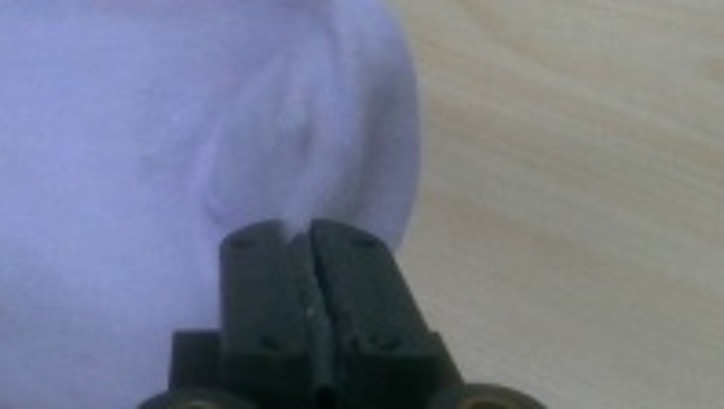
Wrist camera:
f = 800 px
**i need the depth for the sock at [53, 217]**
10.8 centimeters or so.

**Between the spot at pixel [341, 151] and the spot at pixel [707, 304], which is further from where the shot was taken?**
The spot at pixel [707, 304], by depth.

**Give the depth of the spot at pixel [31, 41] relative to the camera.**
Looks like 12.4 centimeters.

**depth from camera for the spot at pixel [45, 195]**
Approximately 11.0 centimeters.

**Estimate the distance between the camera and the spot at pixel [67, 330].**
10.3 centimeters from the camera.

